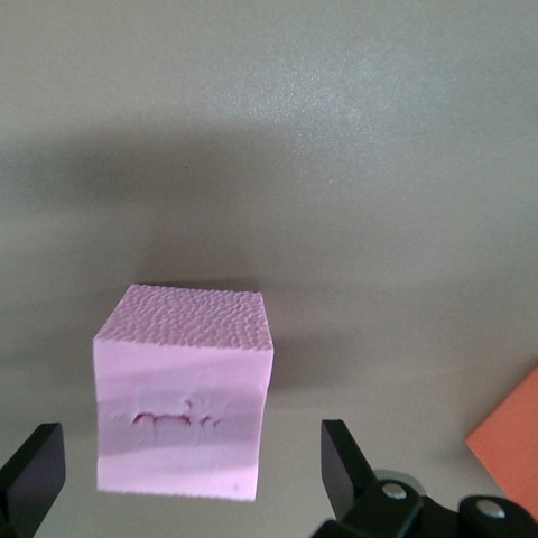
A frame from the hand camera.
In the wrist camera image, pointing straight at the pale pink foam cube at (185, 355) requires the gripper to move up.
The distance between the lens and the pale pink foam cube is 6in.
